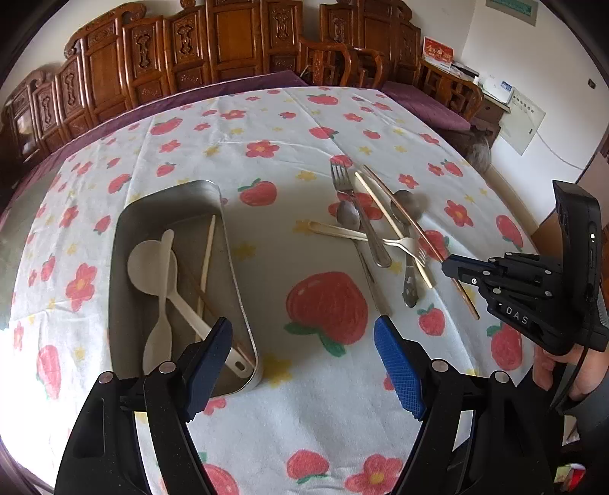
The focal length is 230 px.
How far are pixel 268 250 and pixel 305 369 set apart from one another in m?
0.128

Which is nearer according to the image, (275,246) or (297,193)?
(275,246)

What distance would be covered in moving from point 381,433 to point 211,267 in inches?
9.25

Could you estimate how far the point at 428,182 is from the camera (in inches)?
13.45

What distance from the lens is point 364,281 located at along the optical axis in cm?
23.9

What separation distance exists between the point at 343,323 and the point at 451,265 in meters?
0.119

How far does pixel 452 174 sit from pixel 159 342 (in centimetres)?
52.6

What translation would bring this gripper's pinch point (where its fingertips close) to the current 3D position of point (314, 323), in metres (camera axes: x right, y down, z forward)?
(0.010, 0.025, 0.082)

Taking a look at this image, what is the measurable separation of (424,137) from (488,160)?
146.6 cm

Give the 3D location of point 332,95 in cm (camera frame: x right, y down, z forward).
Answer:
(7.6, -43.6, 51.2)

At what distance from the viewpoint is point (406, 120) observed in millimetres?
477

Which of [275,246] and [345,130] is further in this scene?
[345,130]

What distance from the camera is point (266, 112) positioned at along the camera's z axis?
42.8cm

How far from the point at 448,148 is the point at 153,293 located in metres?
0.615

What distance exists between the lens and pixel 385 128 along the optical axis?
432 millimetres

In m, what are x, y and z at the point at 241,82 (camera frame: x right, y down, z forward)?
(-0.291, -0.828, 0.838)

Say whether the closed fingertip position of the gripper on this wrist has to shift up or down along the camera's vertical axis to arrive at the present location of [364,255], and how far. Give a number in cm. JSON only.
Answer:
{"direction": "up", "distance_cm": 3.9}

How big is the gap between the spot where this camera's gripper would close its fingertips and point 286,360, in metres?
0.084

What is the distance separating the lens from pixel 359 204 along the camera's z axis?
0.277 m

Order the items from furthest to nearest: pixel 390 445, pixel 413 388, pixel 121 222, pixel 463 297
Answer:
pixel 463 297 → pixel 121 222 → pixel 390 445 → pixel 413 388

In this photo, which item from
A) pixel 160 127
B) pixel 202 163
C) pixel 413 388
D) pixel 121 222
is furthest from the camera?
pixel 160 127

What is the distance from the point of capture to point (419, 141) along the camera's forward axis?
0.419 meters

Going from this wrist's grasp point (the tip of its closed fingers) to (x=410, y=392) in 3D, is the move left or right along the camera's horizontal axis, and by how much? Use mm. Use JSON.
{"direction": "right", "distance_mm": 40}

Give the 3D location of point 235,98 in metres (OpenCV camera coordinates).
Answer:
(-0.175, -0.412, 0.478)

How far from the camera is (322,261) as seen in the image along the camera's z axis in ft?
0.813

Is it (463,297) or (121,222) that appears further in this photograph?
(463,297)

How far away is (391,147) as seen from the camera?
0.389 metres
